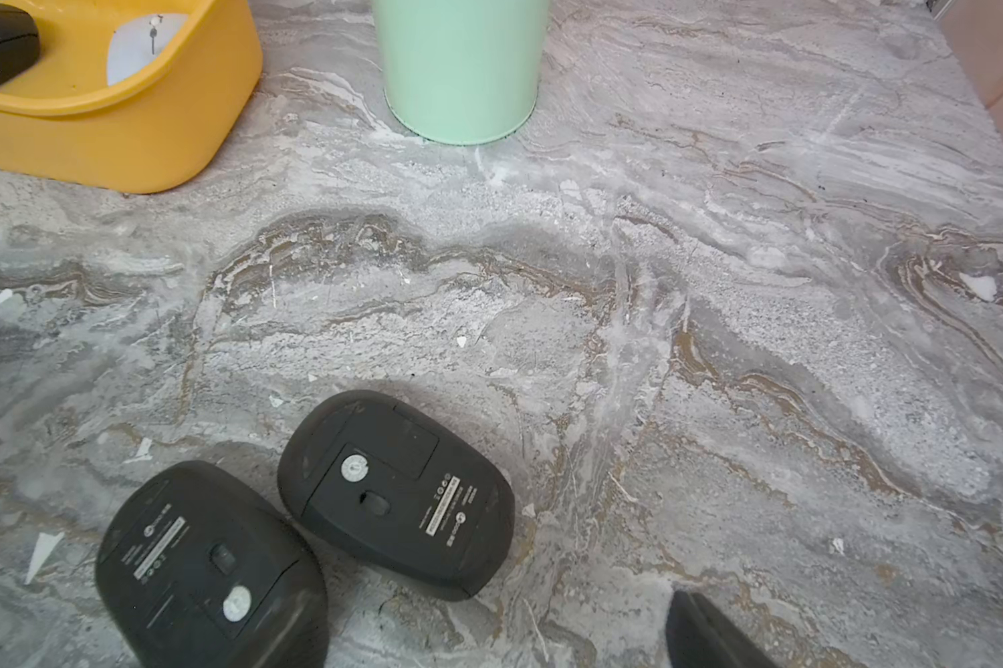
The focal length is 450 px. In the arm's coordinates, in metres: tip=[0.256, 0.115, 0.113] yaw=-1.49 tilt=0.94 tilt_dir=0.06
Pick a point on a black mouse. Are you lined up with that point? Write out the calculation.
Black mouse: at (386, 485)
Going straight down, the gripper lands at: (494, 611)
Gap right in the image: about -0.045 m
Gap up in the image: about 0.042 m
Image right, in the arm's axes = (cos(yaw), sin(yaw)) = (cos(-1.49), sin(-1.49)) = (0.081, -0.997)
Image up, in the arm's axes = (-sin(yaw), cos(yaw)) = (0.997, 0.081)
Move = gap right * image right + gap up * image up = -0.045 * (0.081, -0.997) + 0.042 * (0.997, 0.081) = (0.038, 0.048) m
Target = tip + move = (0.256, 0.115) + (0.038, 0.048) = (0.294, 0.163) m
Length of the move = sqrt(0.038^2 + 0.048^2) = 0.061 m
Lined up (within 0.02 m)? 0.061 >= 0.02, so no
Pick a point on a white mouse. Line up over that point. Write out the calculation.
White mouse: at (140, 39)
Going straight down, the gripper lands at: (494, 611)
Gap right in the image: about -0.228 m
Gap up in the image: about 0.297 m
Image right, in the arm's axes = (cos(yaw), sin(yaw)) = (cos(-1.49), sin(-1.49)) = (0.081, -0.997)
Image up, in the arm's axes = (-sin(yaw), cos(yaw)) = (0.997, 0.081)
Move = gap right * image right + gap up * image up = -0.228 * (0.081, -0.997) + 0.297 * (0.997, 0.081) = (0.278, 0.251) m
Target = tip + move = (0.256, 0.115) + (0.278, 0.251) = (0.534, 0.366) m
Length of the move = sqrt(0.278^2 + 0.251^2) = 0.375 m
Already lined up (within 0.02 m)? 0.375 >= 0.02, so no
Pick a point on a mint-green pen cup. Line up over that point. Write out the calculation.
Mint-green pen cup: at (461, 20)
Going straight down, the gripper lands at: (494, 611)
Gap right in the image: about -0.022 m
Gap up in the image: about 0.260 m
Image right, in the arm's axes = (cos(yaw), sin(yaw)) = (cos(-1.49), sin(-1.49)) = (0.081, -0.997)
Image up, in the arm's axes = (-sin(yaw), cos(yaw)) = (0.997, 0.081)
Move = gap right * image right + gap up * image up = -0.022 * (0.081, -0.997) + 0.260 * (0.997, 0.081) = (0.257, 0.043) m
Target = tip + move = (0.256, 0.115) + (0.257, 0.043) = (0.513, 0.158) m
Length of the move = sqrt(0.257^2 + 0.043^2) = 0.261 m
Already lined up (within 0.02 m)? 0.261 >= 0.02, so no
